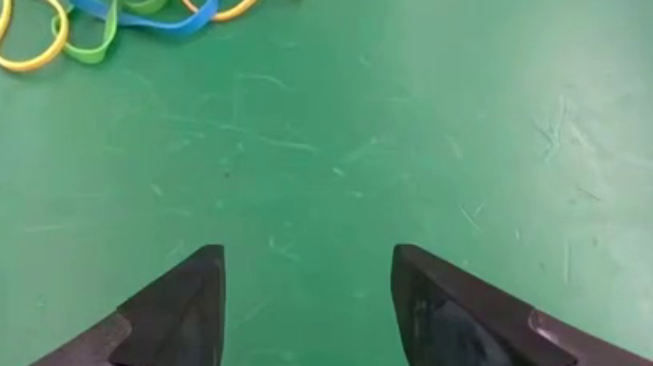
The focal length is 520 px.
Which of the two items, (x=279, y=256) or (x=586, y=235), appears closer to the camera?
(x=279, y=256)

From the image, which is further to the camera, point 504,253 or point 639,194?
point 639,194

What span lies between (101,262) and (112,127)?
0.171 feet

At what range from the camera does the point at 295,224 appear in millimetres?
179

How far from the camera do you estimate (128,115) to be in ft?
0.602

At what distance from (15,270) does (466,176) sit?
0.162 metres

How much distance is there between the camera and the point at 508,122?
0.226 meters

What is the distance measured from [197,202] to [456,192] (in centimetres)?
9.7

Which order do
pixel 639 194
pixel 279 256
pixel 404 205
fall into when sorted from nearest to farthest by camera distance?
pixel 279 256
pixel 404 205
pixel 639 194

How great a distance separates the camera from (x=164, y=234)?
0.165 metres

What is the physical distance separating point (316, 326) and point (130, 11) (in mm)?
145

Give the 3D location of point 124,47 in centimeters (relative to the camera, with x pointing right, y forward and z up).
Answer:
(-8.1, 19.9, 5.5)

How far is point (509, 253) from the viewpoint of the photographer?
0.195 meters

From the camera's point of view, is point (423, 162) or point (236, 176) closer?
point (236, 176)

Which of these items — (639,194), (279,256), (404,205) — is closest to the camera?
(279,256)

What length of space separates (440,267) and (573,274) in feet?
0.402

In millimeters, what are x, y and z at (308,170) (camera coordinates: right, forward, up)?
(-7, 191, 5)

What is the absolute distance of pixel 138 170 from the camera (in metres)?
0.174

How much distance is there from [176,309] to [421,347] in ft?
0.147

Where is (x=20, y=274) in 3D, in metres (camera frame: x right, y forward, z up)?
(-0.093, 0.147, -0.028)

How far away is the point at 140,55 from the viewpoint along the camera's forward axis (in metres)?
0.198

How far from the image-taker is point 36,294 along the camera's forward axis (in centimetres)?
14.6

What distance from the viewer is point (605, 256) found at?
204 millimetres
